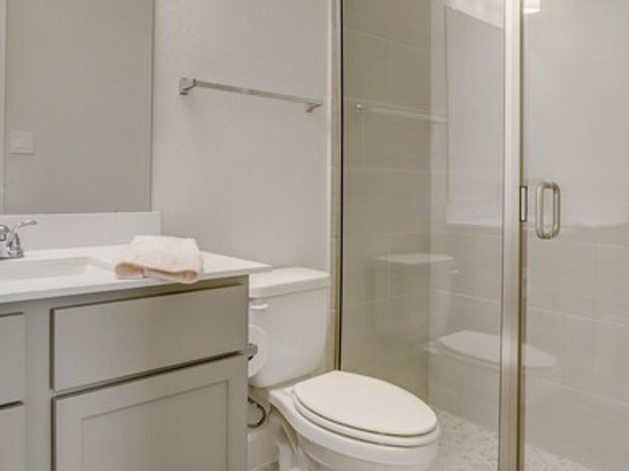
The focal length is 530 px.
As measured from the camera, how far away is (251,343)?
1598 mm

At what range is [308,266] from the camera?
2.08 m

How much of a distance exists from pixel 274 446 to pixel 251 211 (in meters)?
0.88

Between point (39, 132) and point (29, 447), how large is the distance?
807mm

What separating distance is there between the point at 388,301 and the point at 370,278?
0.12 m

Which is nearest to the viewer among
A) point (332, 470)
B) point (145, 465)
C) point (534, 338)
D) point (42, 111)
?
point (145, 465)

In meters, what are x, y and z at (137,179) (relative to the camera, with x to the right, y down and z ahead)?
(-0.53, -0.17, 1.52)

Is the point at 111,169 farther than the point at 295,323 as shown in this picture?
No

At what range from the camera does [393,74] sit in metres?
2.12

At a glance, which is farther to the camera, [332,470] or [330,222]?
[330,222]

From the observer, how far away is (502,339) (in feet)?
5.90

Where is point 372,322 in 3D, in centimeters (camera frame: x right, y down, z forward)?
(23, 35, 223)

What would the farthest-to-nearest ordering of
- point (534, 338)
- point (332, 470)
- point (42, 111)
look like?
point (534, 338) > point (332, 470) > point (42, 111)

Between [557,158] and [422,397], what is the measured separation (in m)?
1.04

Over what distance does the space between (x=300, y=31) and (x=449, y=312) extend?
1222 mm

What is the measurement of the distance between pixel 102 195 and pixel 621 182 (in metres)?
1.70

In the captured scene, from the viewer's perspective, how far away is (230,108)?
69.6 inches

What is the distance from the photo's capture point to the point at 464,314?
207 centimetres

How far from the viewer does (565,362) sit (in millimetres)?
2032

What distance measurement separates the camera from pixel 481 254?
1.97 meters

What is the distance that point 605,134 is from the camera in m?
1.93

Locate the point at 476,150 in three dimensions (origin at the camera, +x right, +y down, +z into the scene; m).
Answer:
(0.57, -0.31, 1.95)
